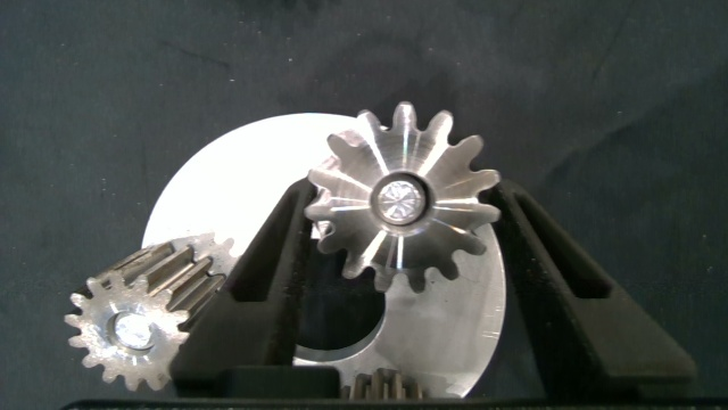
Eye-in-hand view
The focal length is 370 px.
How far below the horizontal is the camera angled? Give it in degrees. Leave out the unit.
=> 77
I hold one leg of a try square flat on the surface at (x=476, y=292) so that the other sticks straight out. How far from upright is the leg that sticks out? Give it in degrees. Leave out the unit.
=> 1
